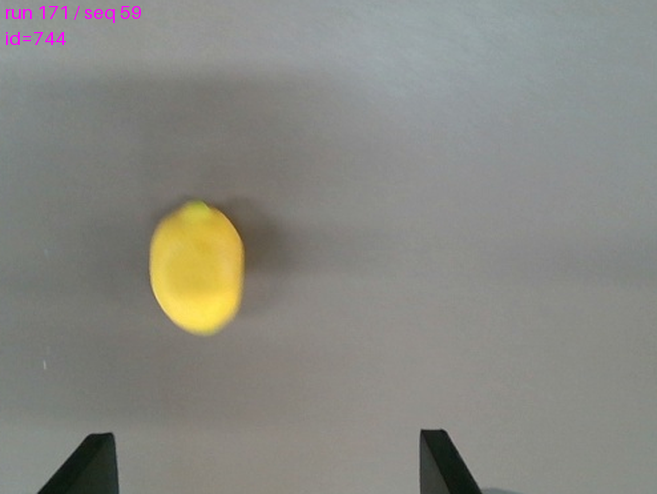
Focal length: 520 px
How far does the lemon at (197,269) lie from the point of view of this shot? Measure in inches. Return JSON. {"estimate_in": 13.1}
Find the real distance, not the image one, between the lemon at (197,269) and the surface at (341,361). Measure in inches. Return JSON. {"estimate_in": 5.6}
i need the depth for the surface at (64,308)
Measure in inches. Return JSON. {"estimate_in": 15.3}
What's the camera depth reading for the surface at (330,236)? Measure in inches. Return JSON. {"estimate_in": 14.7}
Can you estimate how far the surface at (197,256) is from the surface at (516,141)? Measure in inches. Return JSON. {"estimate_in": 8.9}
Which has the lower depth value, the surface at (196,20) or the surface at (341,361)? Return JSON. {"estimate": "surface at (196,20)"}
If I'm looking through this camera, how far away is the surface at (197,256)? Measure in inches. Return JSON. {"estimate_in": 13.0}
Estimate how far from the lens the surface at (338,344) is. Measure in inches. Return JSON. {"estimate_in": 15.8}
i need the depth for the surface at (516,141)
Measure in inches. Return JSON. {"estimate_in": 13.9}
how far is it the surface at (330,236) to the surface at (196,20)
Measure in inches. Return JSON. {"estimate_in": 6.6}
